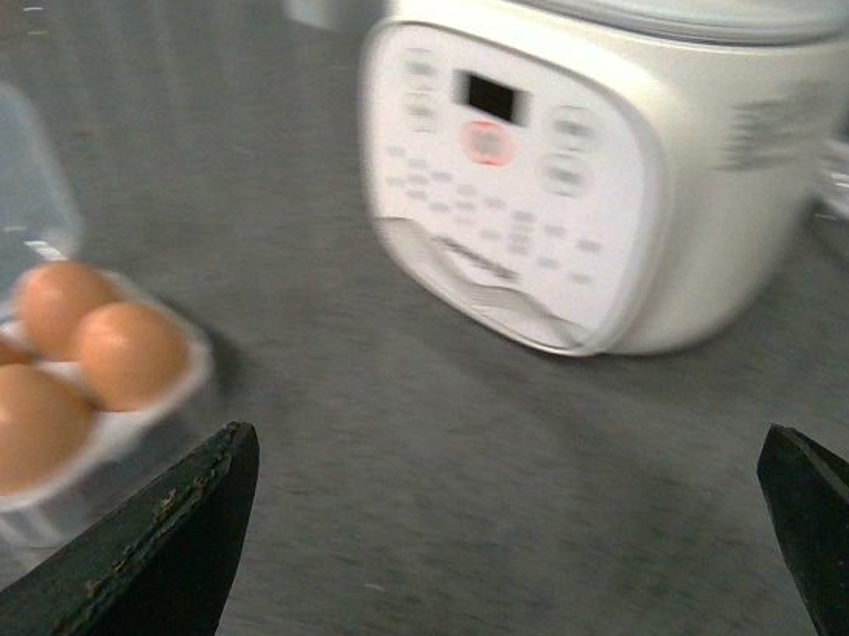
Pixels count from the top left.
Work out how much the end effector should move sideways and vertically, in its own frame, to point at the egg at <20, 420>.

15.9 cm left; 7.4 cm down.

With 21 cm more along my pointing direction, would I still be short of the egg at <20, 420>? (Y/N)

N.

